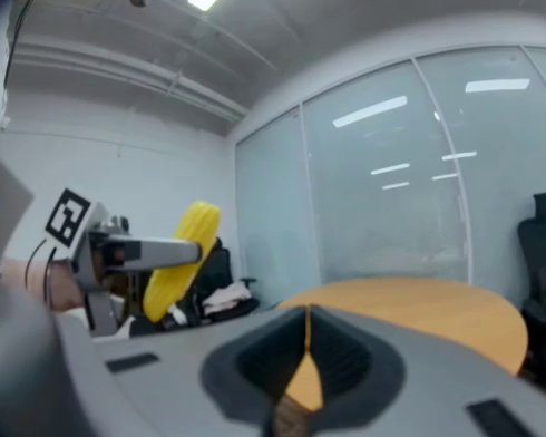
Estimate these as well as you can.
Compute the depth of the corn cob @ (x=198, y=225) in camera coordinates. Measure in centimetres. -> 20
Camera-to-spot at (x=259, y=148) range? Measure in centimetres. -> 189
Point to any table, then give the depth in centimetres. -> (x=437, y=307), 41cm
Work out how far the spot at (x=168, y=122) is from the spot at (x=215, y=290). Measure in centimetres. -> 213
